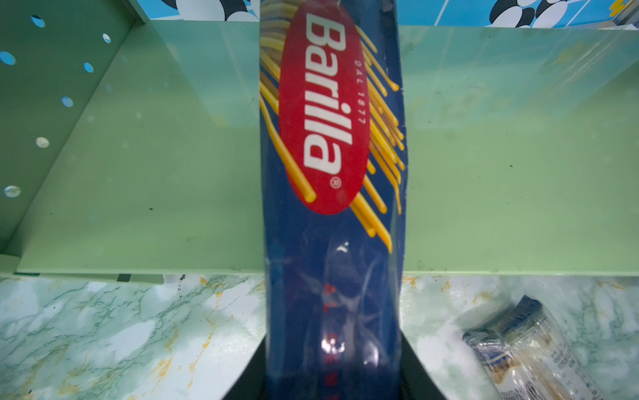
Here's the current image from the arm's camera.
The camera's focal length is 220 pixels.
The photo places the spot at pixel (413,317) at a depth of 0.22 meters.
Measured from the camera, the farther of the spot at pixel (257,280) and the spot at pixel (159,193) is the spot at pixel (257,280).
The distance between the lens and the spot at pixel (274,117) is 0.07 meters.
The spot at pixel (217,17) and the spot at pixel (274,117) are 0.34 meters apart.
